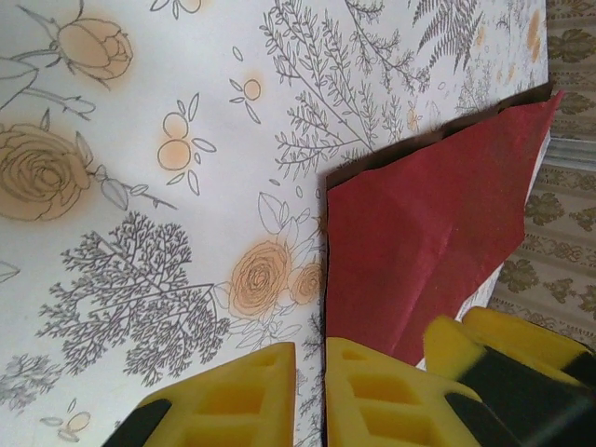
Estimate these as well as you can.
Q1. How far must I translate sideways so my jaws align with the red sheet at (x=423, y=225) (centimetres)? Round it.
A1. Right by 10 cm

Q2. If the gripper moves 9 cm in the direction it points, is it still short of the red sheet at (x=423, y=225), or not?
A2. Yes

